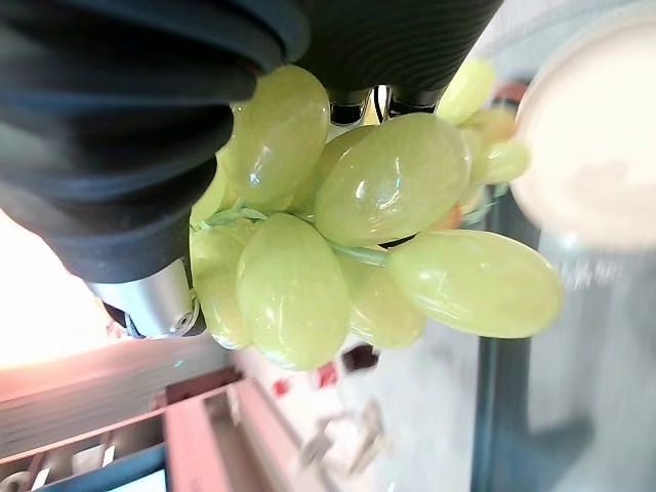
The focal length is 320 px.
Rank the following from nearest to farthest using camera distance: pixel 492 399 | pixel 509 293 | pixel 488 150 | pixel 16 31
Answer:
pixel 16 31
pixel 509 293
pixel 488 150
pixel 492 399

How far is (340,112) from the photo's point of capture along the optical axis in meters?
0.122

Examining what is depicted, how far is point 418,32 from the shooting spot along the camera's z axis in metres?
0.070

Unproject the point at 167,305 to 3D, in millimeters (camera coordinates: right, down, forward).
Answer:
(-34, 10, 76)

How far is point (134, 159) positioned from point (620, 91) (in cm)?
41.9

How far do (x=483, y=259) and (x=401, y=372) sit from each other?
65.9 cm

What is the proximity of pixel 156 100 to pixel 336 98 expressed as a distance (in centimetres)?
8.4

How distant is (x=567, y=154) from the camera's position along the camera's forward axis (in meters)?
0.339

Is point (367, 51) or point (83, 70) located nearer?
point (83, 70)

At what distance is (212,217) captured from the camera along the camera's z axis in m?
0.113

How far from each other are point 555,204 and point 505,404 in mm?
300

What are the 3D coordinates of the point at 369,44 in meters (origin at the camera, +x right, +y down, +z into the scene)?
(0.013, -0.052, 0.077)

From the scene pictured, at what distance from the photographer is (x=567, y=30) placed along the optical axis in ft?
1.066

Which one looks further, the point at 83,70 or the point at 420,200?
the point at 420,200

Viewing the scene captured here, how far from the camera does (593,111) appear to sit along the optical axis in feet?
1.031

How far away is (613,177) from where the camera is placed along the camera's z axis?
12.14 inches

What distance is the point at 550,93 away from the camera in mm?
339
